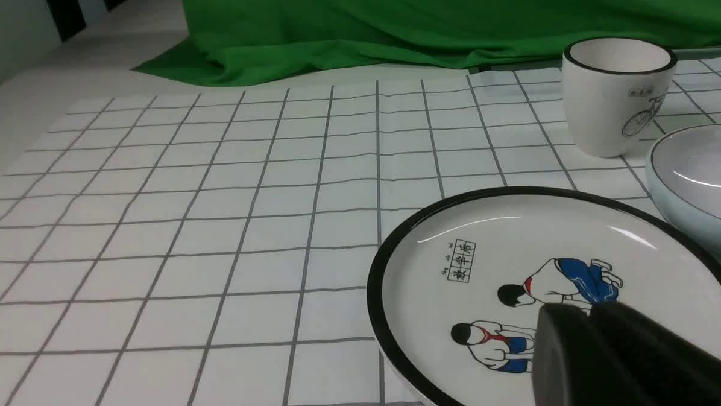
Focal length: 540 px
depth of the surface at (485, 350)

Roughly 282 mm.

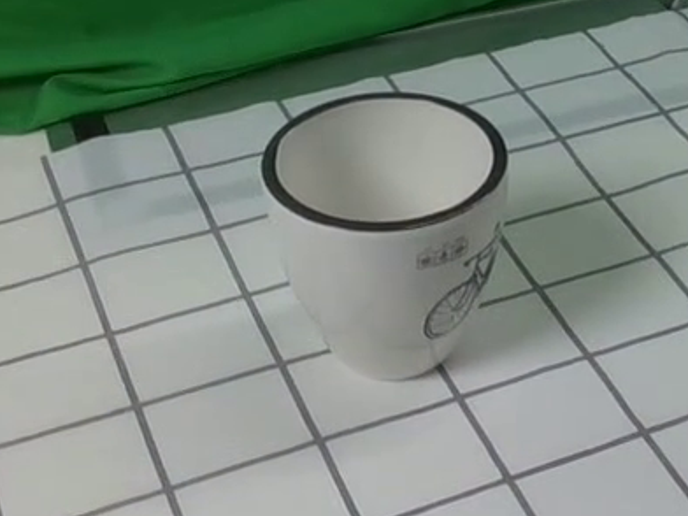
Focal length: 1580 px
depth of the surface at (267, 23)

Roughly 689 mm.

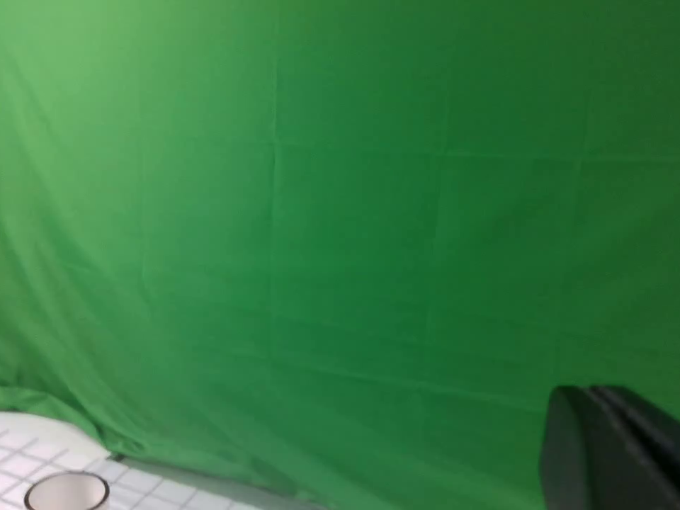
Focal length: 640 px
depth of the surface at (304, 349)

Roughly 743 mm.

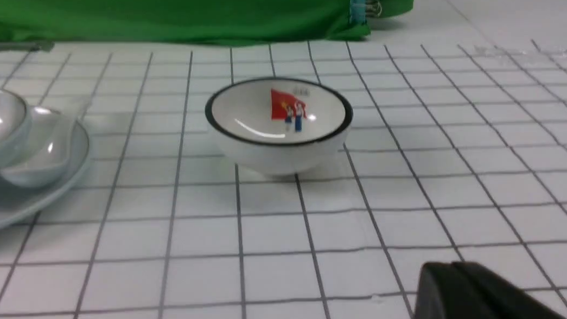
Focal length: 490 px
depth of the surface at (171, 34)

Roughly 622 mm.

